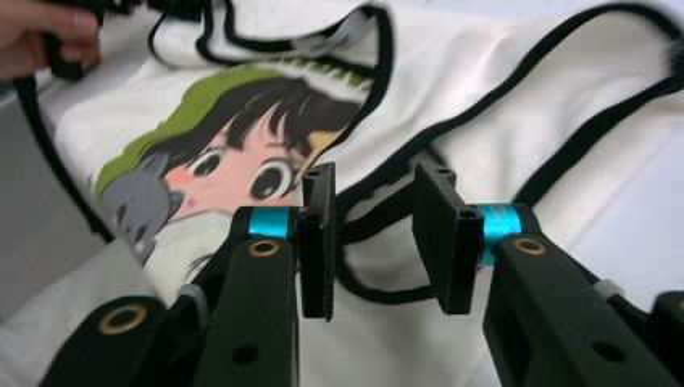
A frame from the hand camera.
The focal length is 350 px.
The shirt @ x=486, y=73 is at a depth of 186 millimeters.
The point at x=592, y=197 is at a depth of 132 millimeters.
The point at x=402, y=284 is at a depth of 130 millimeters.
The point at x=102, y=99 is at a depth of 277 millimeters.
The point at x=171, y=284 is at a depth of 152 millimeters.
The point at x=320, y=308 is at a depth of 83 millimeters.
